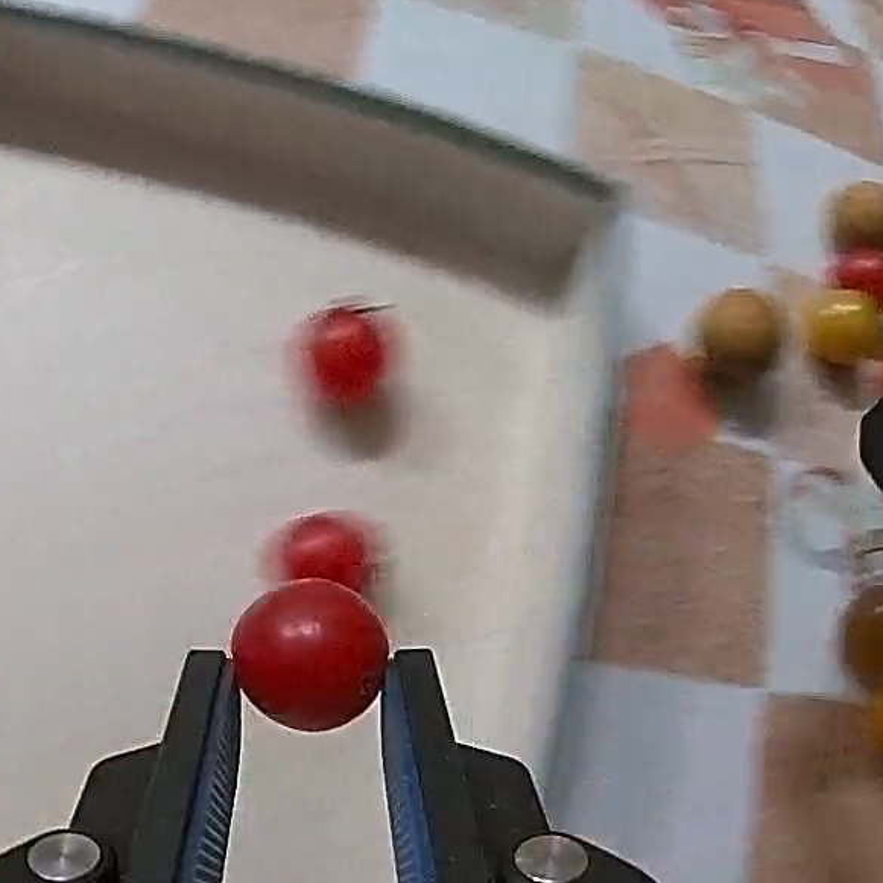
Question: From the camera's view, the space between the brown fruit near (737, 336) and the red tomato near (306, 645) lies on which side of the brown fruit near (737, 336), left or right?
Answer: left

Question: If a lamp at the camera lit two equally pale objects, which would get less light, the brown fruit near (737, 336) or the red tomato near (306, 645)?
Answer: the brown fruit

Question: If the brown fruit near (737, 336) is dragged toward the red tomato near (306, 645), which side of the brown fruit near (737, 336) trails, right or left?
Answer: right

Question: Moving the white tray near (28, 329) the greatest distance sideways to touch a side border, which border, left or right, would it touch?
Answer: right

